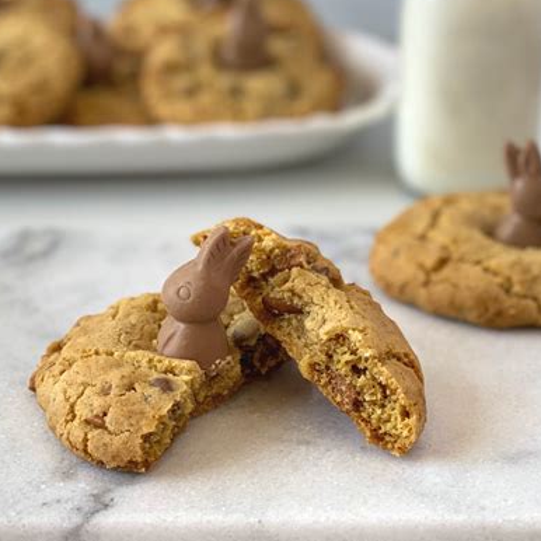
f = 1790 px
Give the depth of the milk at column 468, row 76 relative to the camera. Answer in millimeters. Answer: The depth is 746 millimeters.
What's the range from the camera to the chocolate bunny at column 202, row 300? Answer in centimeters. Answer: It's 54.0 centimeters away.
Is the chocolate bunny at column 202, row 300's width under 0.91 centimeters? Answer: Nope.
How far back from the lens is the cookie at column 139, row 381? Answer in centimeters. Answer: Approximately 53.2 centimeters.
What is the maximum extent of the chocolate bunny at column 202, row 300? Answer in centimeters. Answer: It measures roughly 4.1 centimeters.
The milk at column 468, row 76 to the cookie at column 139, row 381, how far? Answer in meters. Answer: Close to 0.270 meters.
